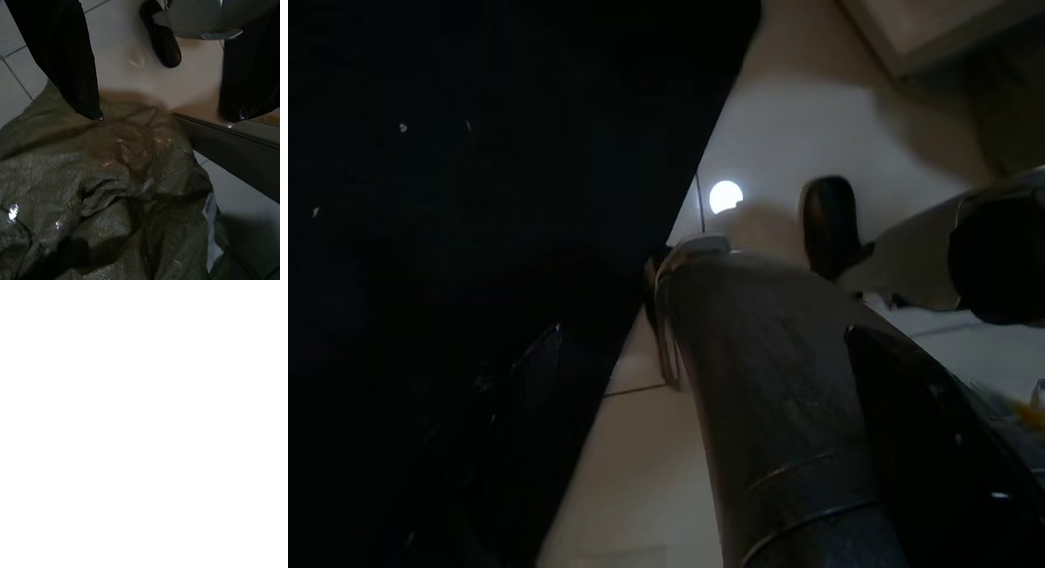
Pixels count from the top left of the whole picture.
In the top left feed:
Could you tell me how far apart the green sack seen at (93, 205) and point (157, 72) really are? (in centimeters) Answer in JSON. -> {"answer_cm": 52.6}
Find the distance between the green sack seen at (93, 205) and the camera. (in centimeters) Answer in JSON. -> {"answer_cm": 29.4}
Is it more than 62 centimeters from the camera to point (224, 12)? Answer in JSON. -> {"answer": false}
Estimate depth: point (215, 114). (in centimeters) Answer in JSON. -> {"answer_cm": 79.3}
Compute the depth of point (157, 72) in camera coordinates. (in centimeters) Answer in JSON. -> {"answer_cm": 71.8}
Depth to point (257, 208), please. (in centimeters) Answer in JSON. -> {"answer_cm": 84.8}
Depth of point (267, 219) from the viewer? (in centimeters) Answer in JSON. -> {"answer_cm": 86.9}
